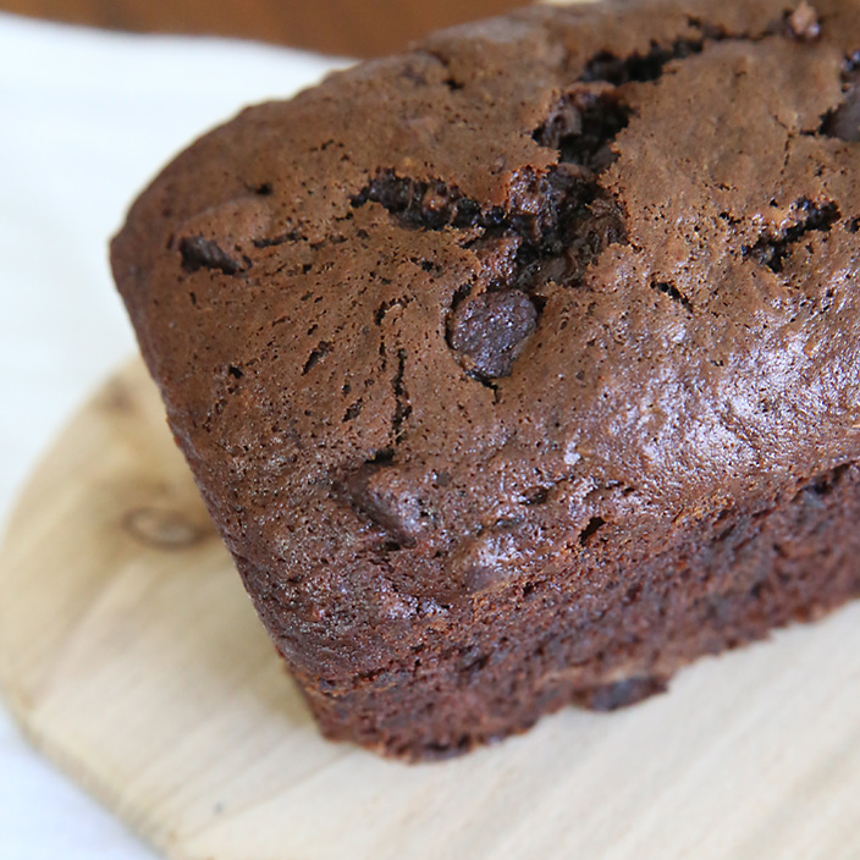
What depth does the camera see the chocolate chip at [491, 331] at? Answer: 0.327 meters
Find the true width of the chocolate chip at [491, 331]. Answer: 0.014 meters
